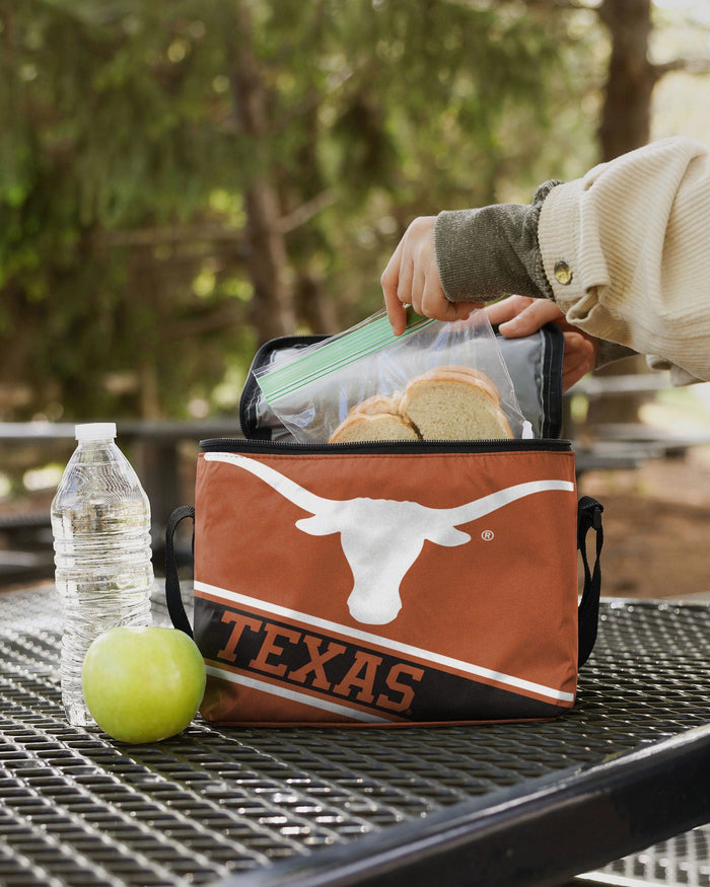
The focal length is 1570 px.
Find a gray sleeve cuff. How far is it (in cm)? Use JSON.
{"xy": [492, 251], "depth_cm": 102.2}
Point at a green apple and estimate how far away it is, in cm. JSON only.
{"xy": [143, 682], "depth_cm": 93.5}
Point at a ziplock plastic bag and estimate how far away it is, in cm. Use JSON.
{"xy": [380, 371], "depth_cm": 104.5}
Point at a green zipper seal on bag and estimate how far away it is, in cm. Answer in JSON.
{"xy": [336, 355], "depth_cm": 106.0}
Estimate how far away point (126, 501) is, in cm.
114.9
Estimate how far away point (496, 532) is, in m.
0.955
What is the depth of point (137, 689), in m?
0.931
